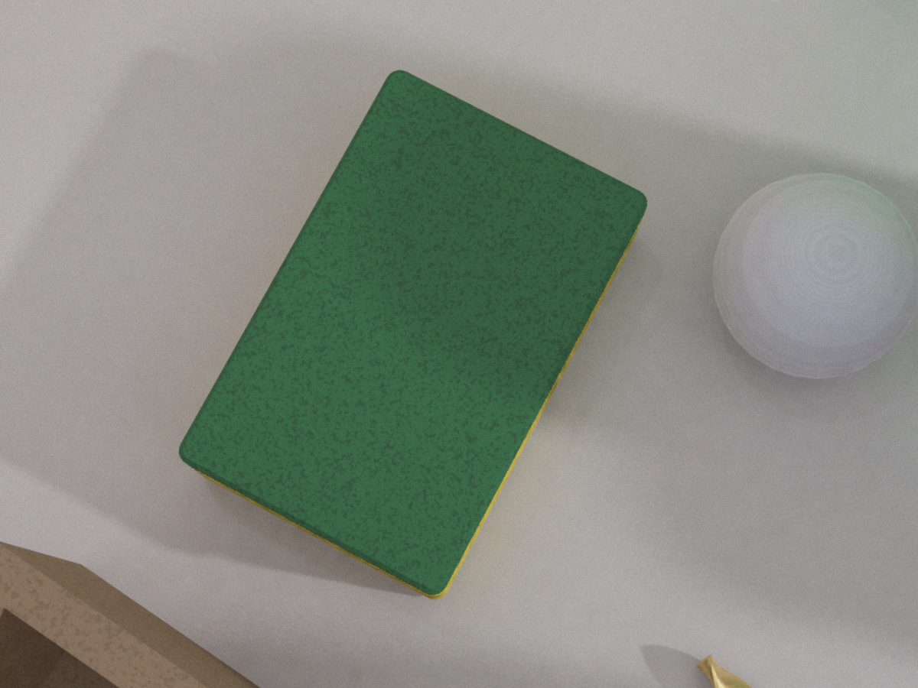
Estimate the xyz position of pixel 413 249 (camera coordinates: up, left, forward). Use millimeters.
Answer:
(19, 9, 379)

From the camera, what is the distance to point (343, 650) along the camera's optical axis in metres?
0.395

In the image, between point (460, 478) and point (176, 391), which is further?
point (176, 391)

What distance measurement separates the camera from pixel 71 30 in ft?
1.375

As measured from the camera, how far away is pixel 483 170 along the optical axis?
1.252 feet

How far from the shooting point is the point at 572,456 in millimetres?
402

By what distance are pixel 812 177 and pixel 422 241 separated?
0.080 m

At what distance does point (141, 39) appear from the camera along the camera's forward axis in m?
0.419

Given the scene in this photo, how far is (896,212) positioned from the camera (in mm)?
376

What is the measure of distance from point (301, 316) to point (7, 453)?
0.077 meters

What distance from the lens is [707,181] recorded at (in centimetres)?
41.2

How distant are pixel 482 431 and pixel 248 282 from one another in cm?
7.0

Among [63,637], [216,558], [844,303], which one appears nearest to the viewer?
[63,637]

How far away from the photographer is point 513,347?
375mm

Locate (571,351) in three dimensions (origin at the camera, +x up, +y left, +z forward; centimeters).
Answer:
(-0.2, -2.3, 38.3)

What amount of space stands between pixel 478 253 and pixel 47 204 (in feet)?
0.334

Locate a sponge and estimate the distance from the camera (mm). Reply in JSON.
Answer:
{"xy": [415, 333], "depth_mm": 376}

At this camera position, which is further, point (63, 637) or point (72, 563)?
point (72, 563)
